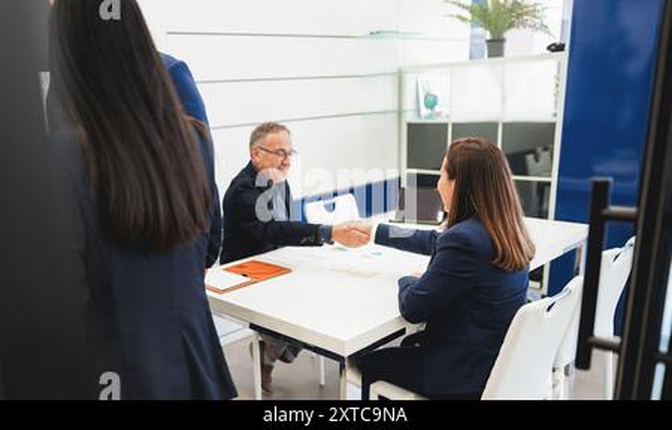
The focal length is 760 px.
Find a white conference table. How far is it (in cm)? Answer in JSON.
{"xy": [351, 293], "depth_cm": 267.0}
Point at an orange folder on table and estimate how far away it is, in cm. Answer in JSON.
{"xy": [251, 273], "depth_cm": 287.0}
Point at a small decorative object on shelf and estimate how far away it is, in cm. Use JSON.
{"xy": [432, 96], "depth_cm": 486.1}
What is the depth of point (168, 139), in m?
1.94
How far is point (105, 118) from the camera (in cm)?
188.1
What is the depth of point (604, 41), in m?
3.79
